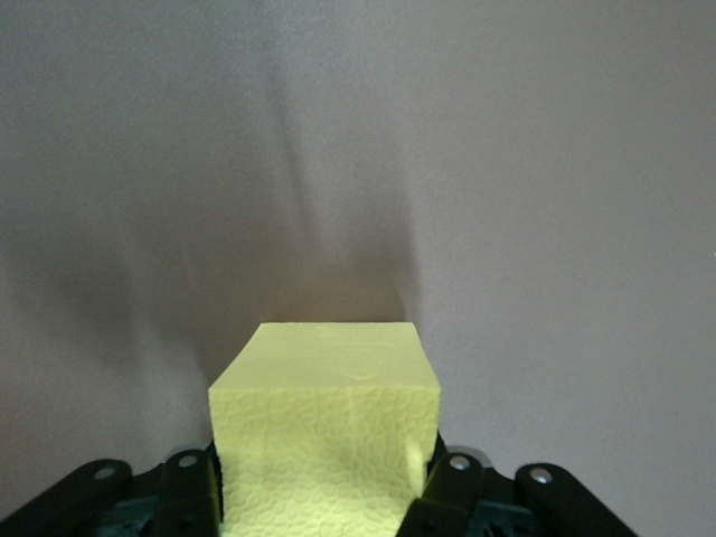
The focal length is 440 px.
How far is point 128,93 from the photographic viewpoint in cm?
14.1

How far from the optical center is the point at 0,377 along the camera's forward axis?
155 mm

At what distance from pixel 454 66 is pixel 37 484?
8.78 inches

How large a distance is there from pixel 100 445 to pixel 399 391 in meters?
0.130

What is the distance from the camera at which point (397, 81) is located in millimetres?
154

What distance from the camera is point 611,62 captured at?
0.543ft

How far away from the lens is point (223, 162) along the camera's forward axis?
15.0 cm

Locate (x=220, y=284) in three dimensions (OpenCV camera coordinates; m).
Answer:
(-0.052, 0.004, 0.160)

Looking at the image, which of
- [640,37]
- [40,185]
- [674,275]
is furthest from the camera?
[674,275]

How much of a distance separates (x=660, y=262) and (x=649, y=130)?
57 mm

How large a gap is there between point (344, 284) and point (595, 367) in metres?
0.123

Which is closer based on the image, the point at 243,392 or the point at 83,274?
the point at 243,392

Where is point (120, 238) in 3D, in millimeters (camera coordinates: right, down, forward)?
(-84, -12, 151)

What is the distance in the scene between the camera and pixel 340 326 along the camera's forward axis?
0.164 metres

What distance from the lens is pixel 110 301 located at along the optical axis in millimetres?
155

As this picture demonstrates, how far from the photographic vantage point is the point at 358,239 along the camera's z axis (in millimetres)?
165

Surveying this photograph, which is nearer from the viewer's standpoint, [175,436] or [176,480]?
[176,480]

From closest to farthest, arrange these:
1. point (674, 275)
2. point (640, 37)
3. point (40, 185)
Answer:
point (40, 185) → point (640, 37) → point (674, 275)

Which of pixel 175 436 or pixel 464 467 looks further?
pixel 175 436

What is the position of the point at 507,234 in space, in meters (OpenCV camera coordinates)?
(0.059, -0.016, 0.174)

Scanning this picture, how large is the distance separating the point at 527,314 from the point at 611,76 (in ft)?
0.326

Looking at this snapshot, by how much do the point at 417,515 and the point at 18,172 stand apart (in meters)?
0.158

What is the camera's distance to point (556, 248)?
180 mm
